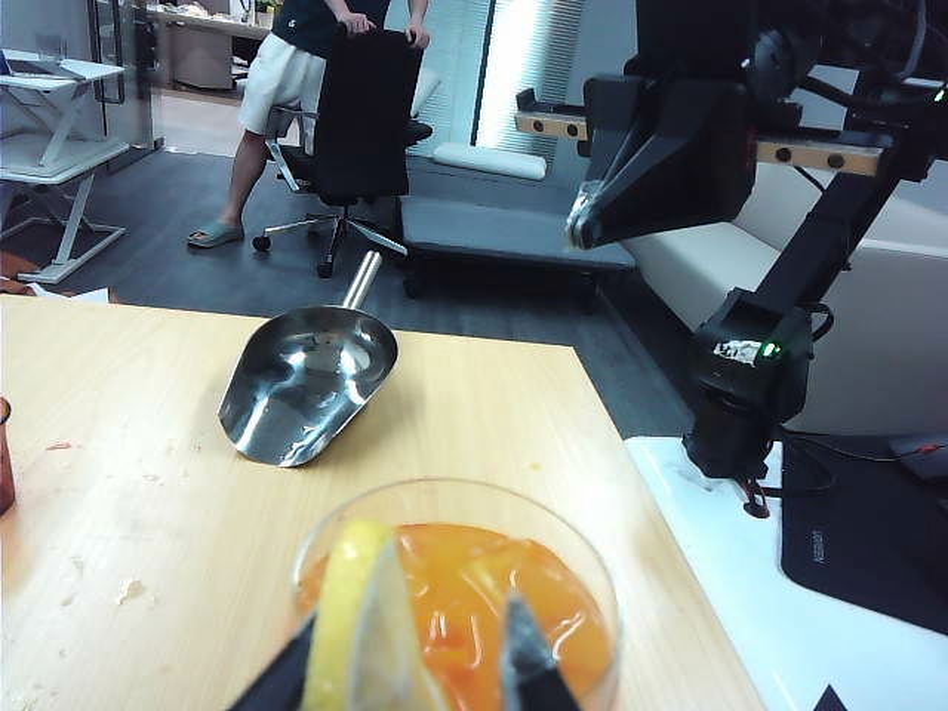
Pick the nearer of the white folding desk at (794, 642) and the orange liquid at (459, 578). The orange liquid.
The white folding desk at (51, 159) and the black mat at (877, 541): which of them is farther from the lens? The white folding desk.
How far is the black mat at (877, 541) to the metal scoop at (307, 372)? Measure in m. ~0.467 m.
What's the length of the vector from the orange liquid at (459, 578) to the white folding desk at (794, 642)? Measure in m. ~0.350 m.
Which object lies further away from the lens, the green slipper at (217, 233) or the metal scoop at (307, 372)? The green slipper.
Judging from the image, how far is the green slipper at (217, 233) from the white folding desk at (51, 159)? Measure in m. ~0.732 m.
